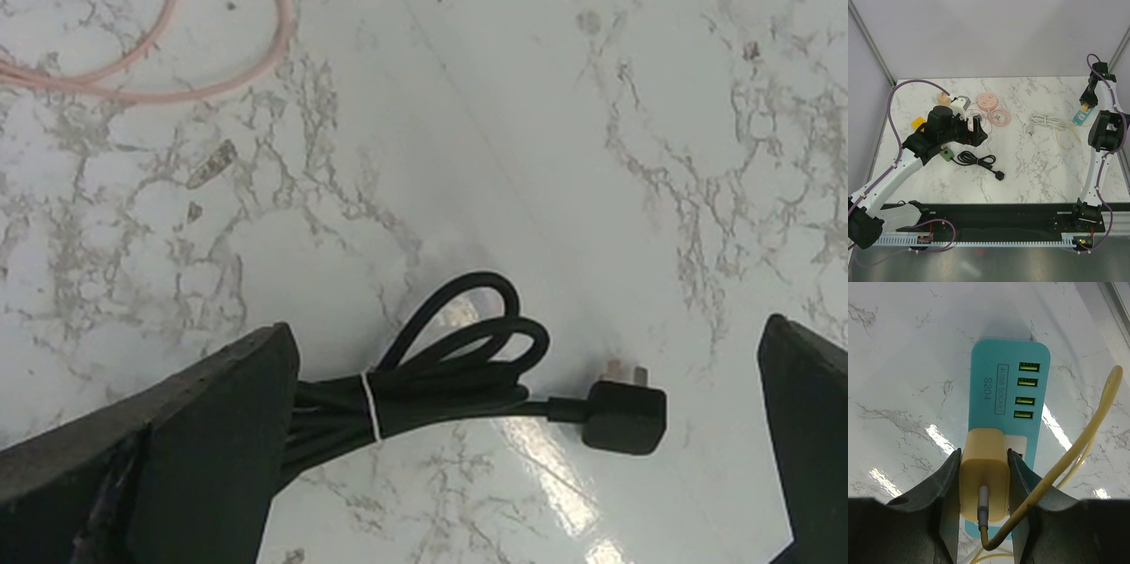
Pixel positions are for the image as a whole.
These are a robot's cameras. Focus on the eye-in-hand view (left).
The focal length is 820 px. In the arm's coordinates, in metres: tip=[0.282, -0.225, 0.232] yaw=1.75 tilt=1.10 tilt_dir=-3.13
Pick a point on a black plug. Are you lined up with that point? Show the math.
Black plug: pixel (620, 415)
Going straight down, the gripper lands at: (380, 375)
Error right in the image ≈ 0.104 m
Error up in the image ≈ -0.017 m
Image right, in the arm's axes = (cos(yaw), sin(yaw)) = (cos(1.75), sin(1.75)) = (-0.178, 0.984)
Image up, in the arm's axes = (-sin(yaw), cos(yaw)) = (-0.984, -0.178)
Move = error right × image right + error up × image up = 0.104 × (-0.178, 0.984) + (-0.017) × (-0.984, -0.178) = (-0.002, 0.105) m
Goal = tip + move = (0.282, -0.225) + (-0.002, 0.105) = (0.280, -0.120) m
Distance to move = √((-0.002)² + 0.105²) = 0.105 m
Lined up (within 0.02 m)? 0.105 ≥ 0.02, so no
